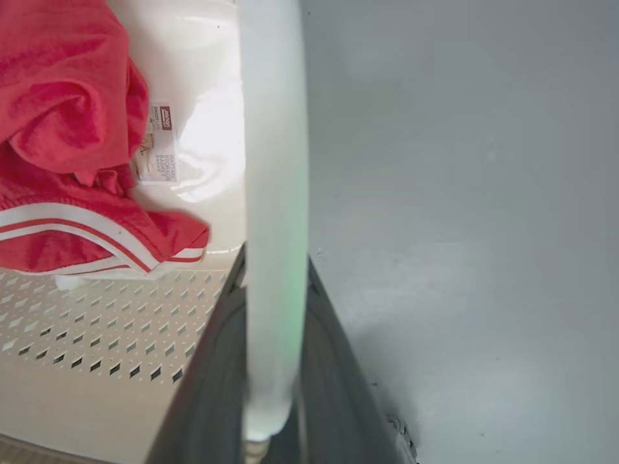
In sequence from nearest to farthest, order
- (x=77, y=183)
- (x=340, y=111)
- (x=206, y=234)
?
(x=77, y=183) < (x=206, y=234) < (x=340, y=111)

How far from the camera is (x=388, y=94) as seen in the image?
312 mm

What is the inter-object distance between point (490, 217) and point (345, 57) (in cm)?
21.7

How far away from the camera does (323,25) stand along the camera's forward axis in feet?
0.965

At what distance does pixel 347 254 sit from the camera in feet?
1.250

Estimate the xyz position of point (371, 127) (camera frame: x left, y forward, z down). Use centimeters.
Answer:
(-6.0, 32.5, -10.3)

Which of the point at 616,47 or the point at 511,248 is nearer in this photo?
the point at 616,47

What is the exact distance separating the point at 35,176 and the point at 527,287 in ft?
1.544

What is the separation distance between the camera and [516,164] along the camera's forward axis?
329mm

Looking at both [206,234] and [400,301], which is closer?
[206,234]

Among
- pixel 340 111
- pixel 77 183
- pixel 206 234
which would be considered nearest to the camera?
pixel 77 183

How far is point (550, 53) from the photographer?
0.289 metres

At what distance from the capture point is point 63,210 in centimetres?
19.6

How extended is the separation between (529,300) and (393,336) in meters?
0.154

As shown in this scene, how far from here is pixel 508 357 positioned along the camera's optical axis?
0.418 meters

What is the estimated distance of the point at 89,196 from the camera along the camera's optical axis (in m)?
0.206

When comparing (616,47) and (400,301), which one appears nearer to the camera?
(616,47)

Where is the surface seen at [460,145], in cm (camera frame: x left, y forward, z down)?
(-14.4, 32.6, -8.3)

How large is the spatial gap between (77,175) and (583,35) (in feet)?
1.361

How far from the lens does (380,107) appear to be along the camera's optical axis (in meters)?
0.318

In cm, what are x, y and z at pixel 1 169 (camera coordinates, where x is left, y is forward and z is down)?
(19.8, 17.8, -4.1)

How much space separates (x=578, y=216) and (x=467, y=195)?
108mm

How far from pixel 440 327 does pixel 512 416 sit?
0.179m
